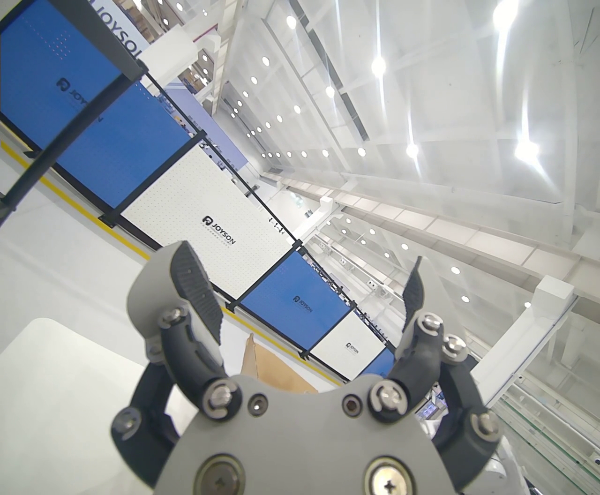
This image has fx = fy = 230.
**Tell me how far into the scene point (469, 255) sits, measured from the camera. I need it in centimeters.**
838.4

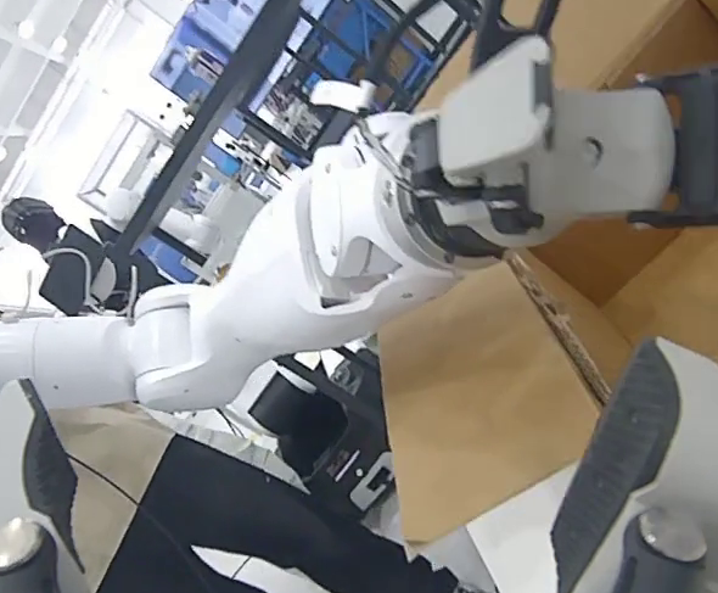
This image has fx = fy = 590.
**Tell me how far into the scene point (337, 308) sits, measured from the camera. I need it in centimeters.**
37.6

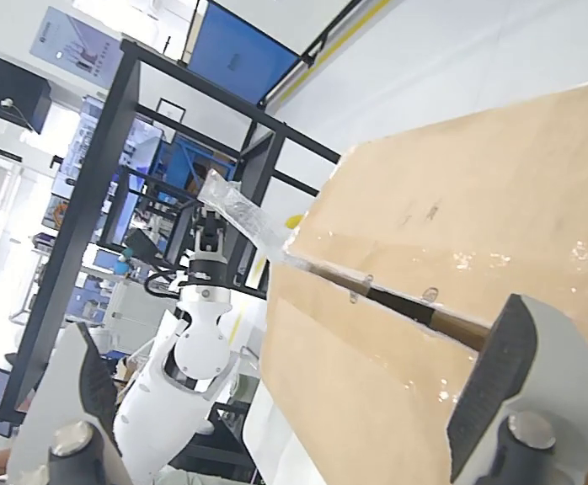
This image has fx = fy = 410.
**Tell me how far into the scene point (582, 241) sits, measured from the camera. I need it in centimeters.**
13.3

